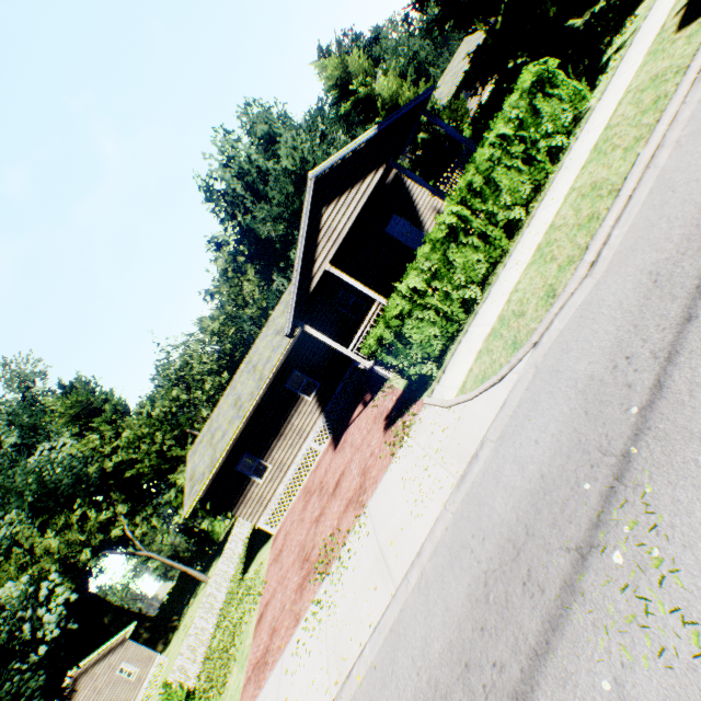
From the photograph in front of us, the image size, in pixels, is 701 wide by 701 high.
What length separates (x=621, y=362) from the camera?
426 cm

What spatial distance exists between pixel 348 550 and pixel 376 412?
5.50m

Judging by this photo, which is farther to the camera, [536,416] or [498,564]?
[536,416]

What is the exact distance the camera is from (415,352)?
944 centimetres

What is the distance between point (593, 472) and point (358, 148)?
550 inches

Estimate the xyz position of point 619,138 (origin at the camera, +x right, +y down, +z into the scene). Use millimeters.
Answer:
(5538, -4365, 7219)

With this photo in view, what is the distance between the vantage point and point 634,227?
545cm

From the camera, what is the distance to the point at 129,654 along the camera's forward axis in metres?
31.4

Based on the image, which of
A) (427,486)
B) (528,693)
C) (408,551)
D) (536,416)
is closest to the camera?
(528,693)

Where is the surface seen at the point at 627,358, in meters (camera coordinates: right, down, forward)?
(3.33, 0.10, 4.21)

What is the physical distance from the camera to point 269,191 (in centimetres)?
5181

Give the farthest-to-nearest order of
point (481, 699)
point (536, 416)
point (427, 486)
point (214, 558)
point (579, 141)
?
point (214, 558)
point (579, 141)
point (427, 486)
point (536, 416)
point (481, 699)

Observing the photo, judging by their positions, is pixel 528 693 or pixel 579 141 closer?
pixel 528 693

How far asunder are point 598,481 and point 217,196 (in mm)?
64887

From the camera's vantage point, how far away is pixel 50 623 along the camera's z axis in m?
14.1

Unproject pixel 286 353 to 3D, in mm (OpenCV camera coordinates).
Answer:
(-3396, 145, 18578)

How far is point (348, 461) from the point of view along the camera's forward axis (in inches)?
516

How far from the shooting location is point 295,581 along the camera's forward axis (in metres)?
11.2

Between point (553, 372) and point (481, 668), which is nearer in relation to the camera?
point (481, 668)

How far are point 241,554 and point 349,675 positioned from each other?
24.1 m

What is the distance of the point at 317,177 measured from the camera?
13.7 metres

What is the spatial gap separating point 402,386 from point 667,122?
8748mm

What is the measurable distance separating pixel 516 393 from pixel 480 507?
1.94 m
